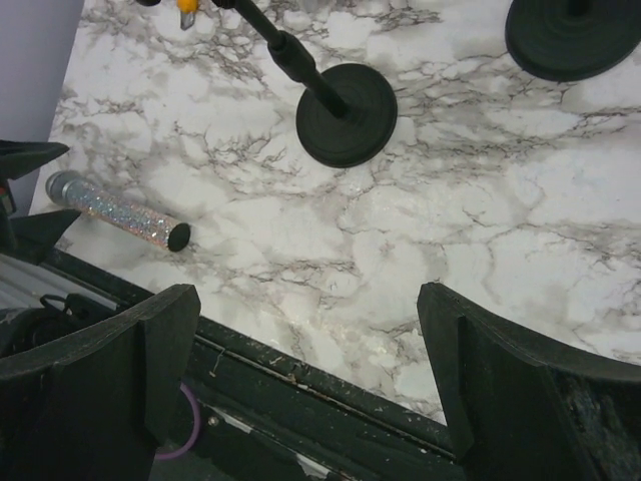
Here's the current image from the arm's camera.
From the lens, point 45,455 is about 6.8 cm away.
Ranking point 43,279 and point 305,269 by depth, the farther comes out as point 43,279.
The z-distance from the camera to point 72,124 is 58.7 cm.
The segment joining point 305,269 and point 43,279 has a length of 43.9 cm.
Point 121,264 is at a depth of 52.9 cm.
